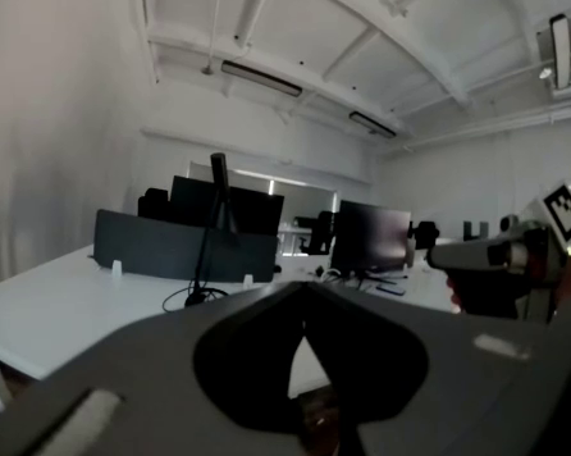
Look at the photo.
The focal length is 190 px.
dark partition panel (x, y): (163, 246)
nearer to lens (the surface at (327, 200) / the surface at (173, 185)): the surface at (173, 185)
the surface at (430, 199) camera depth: 339.4 cm
